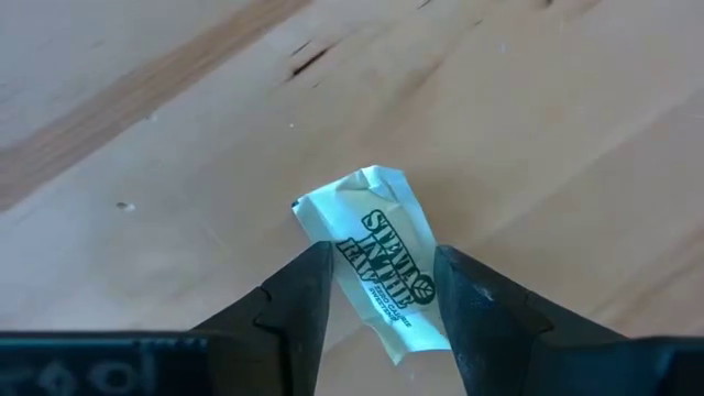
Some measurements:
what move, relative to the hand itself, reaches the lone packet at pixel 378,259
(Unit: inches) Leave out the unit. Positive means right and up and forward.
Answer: (-0.1, 0.2, -0.2)
